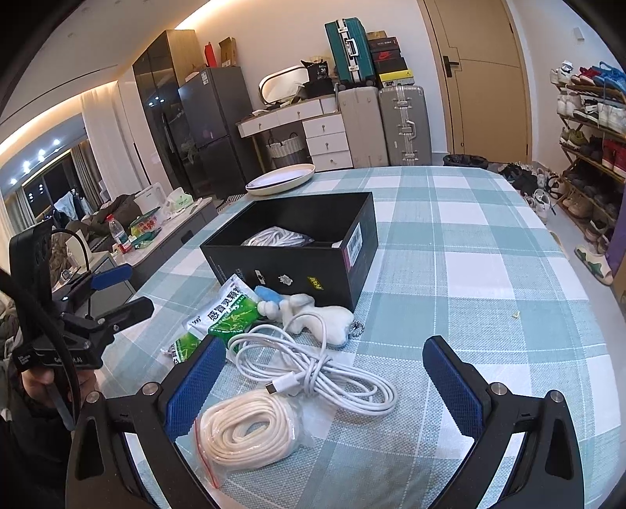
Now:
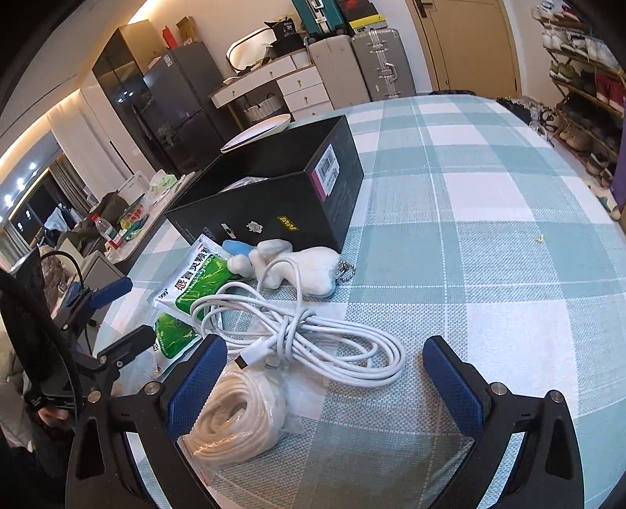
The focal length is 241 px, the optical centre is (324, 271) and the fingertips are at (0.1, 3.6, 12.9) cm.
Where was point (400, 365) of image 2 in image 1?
[393, 403]
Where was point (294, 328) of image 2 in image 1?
[319, 368]
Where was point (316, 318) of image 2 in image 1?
[333, 363]
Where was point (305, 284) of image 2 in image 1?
[327, 335]
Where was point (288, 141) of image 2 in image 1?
[319, 205]
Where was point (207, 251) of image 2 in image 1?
[238, 291]
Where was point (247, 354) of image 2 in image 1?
[278, 383]
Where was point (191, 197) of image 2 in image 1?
[224, 236]
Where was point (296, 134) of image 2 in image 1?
[327, 200]
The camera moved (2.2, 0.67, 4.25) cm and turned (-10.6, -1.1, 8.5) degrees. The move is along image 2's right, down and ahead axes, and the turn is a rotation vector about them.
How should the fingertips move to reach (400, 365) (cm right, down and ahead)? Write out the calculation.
Match in image 1: (393, 403)
Lens distortion: too large to triangulate
Estimated depth ≈ 11.6 cm
Right of the camera ≈ 4.0 cm
Down from the camera ≈ 5.0 cm
Offset = (right, down, depth) - fingertips = (4.0, 5.0, 11.6) - (0.1, 3.6, 12.9) = (3.9, 1.4, -1.3) cm
Is that point where the fingertips would close? maybe
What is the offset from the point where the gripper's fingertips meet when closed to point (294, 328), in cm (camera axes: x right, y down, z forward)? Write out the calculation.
Match in image 1: (319, 368)
Lens distortion: small
Corrected for the turn = (319, 368) rotated by (10.6, 1.1, -8.5) degrees = (334, 319)
Parallax in x = 334 - 294 = 40 px
Pixels from centre = 334 - 324 = 10 px
Depth = (focal length × move right - pixels from centre × move ahead) / parallax = (241 × 2.2 - 10 × 4.25) / 40 = (530.2 - 42.5) / 40 = 487.7 / 40 = 12.2 cm
Right of the camera = (x - centre x) × depth / focal length = (294 - 324) × 12.2 / 241 = -1.5 cm
Down from the camera = (y - centre y) × depth / focal length = (328 - 271) × 12.2 / 241 = 2.9 cm
Offset = (right, down, depth) - fingertips = (-1.5, 2.9, 12.2) - (0.1, 3.6, 12.9) = (-1.6, -0.7, -0.7) cm
Is that point where the fingertips would close? yes
